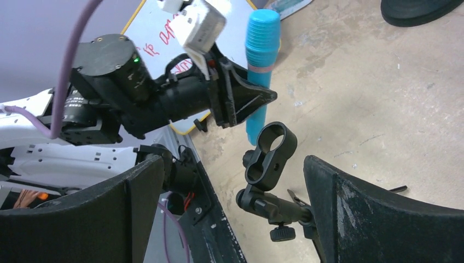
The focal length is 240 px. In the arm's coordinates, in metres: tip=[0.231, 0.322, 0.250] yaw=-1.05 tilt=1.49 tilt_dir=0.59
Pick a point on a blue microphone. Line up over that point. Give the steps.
Blue microphone: at (263, 30)
Spot straight below the gripper: (363, 221)
Offset right in the image ≈ 0.002 m
Offset up in the image ≈ 0.182 m
Image right, in the arm's axes = (cos(yaw), sin(yaw)) = (cos(-1.05), sin(-1.05)) = (0.498, -0.867)
Image up, in the arm's axes = (-sin(yaw), cos(yaw)) = (0.867, 0.498)
Move = offset right × image right + offset up × image up = 0.002 × (0.498, -0.867) + 0.182 × (0.867, 0.498) = (0.159, 0.089) m
Goal = tip + move = (0.231, 0.322) + (0.159, 0.089) = (0.390, 0.411) m
Length of the move = √(0.159² + 0.089²) = 0.182 m
Lined up already (within 0.02 m)? 0.182 ≥ 0.02, so no
